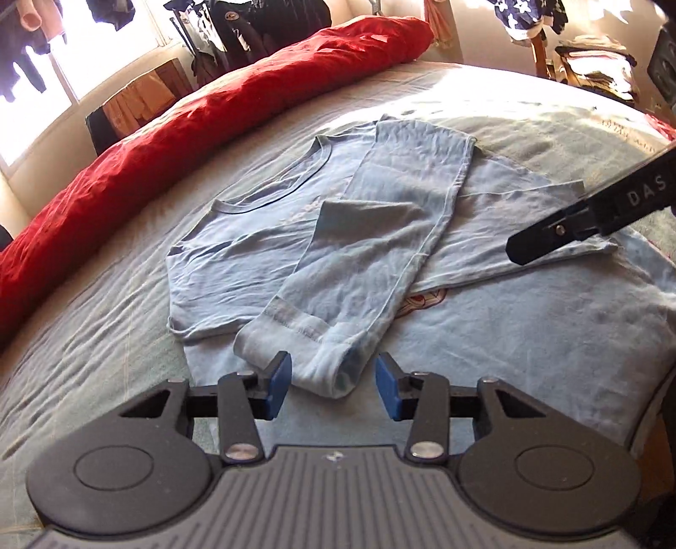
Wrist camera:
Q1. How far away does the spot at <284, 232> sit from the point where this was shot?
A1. 12.1 inches.

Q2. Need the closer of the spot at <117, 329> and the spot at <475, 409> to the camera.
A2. The spot at <475, 409>.

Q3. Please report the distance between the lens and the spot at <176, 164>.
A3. 23.4 inches.

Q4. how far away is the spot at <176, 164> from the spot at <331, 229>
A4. 20.3 inches.

